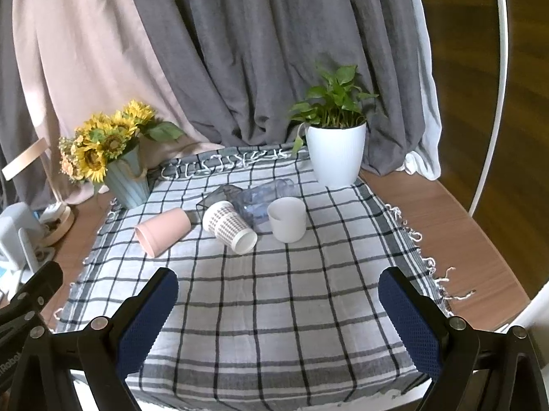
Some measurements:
Q: Turn this picture upside down. Is the white cup @ 286,212 then on the left or right of the pink cup @ 157,233?
A: right
B: left
A: B: left
Q: Poking the pink cup @ 157,233 so it moves away from the image's vertical centre line: right or left side?
A: left
B: right
A: B: right
